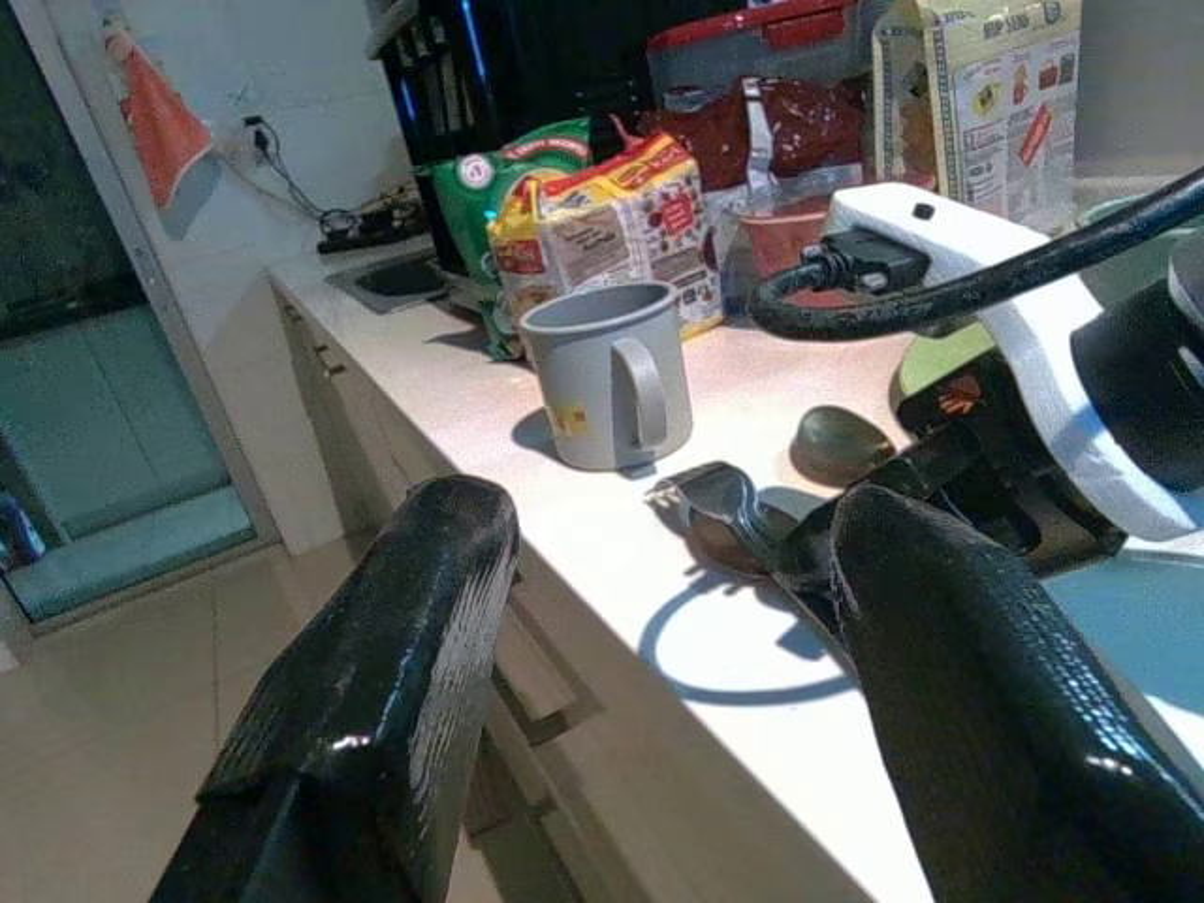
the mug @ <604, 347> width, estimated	73 millimeters
